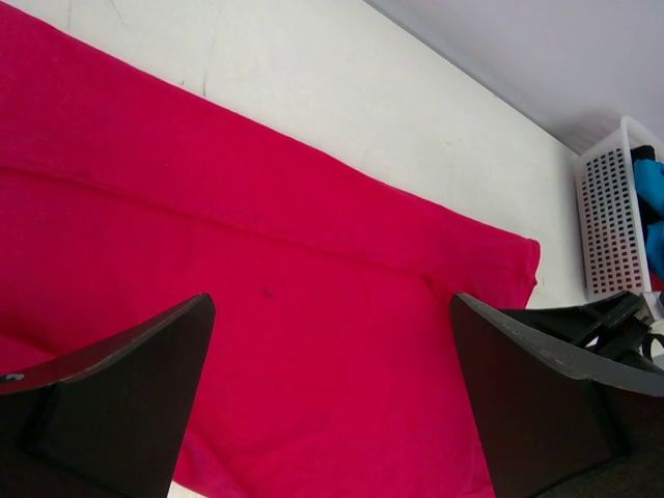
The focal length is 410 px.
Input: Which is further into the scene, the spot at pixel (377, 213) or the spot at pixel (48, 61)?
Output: the spot at pixel (377, 213)
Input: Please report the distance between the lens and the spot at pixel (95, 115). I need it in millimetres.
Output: 306 mm
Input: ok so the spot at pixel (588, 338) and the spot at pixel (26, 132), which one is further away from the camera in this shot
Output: the spot at pixel (588, 338)
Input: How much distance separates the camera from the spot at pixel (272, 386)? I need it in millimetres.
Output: 346 mm
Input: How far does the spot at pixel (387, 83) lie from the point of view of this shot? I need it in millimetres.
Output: 510 mm
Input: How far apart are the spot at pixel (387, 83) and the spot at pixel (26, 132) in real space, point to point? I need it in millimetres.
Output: 386 mm
